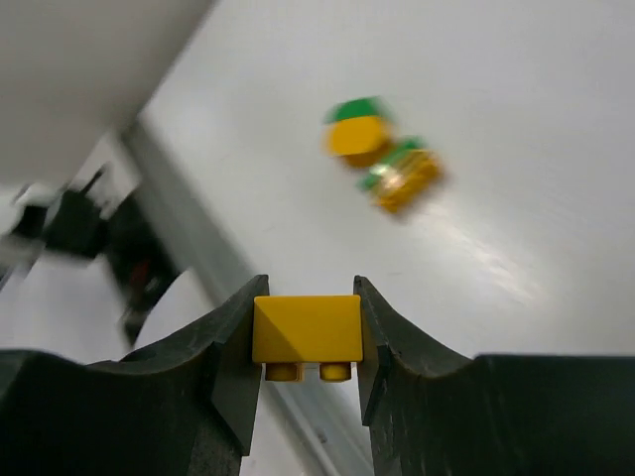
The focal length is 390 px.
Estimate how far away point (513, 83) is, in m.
0.329
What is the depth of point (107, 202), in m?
0.639
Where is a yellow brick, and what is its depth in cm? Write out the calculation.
Position in the image: (296, 327)
Endpoints: (306, 297), (307, 362)
Size in the image = √((307 - 306)² + (362 - 297)²) = 65 px
True size ≈ 1.9 cm
Distance = focal length · true size / size in the image = 390 · 1.9 / 65 = 11.4 cm
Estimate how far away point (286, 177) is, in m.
0.444
